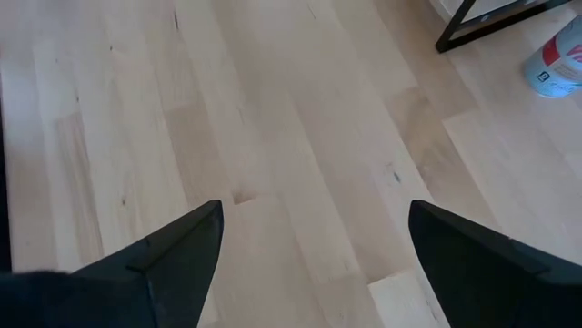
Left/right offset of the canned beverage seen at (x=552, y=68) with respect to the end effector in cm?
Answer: 24.8 centimetres right
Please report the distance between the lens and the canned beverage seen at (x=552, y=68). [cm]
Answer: 29.0 centimetres
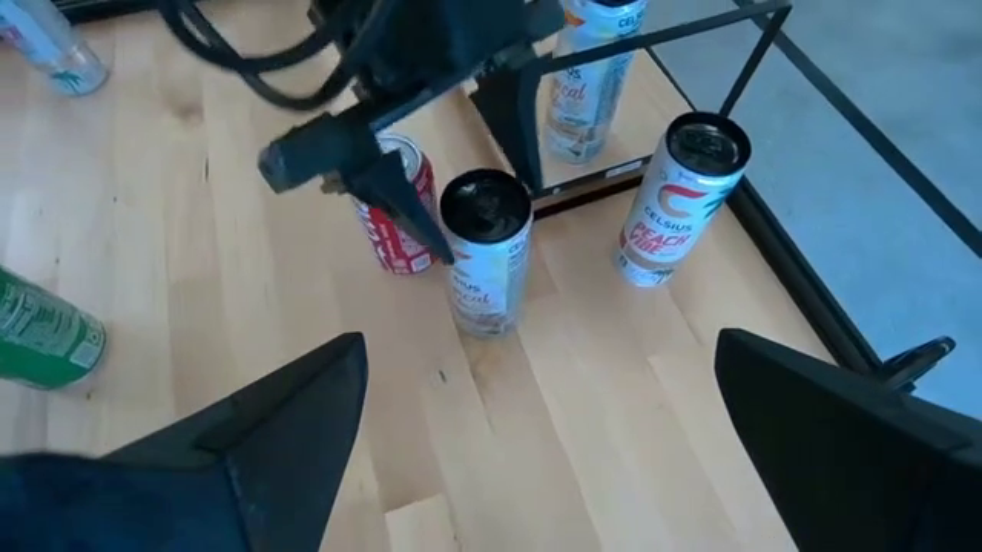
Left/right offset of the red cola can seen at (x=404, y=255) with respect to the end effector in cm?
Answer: 8.2 centimetres left
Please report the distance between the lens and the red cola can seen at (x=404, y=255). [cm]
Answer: 41.3 centimetres
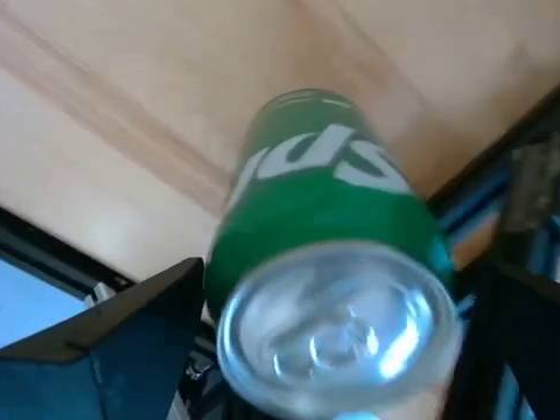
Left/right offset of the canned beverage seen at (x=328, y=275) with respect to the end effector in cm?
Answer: 0.7 centimetres left
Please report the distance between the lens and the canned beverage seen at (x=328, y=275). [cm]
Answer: 8.4 centimetres
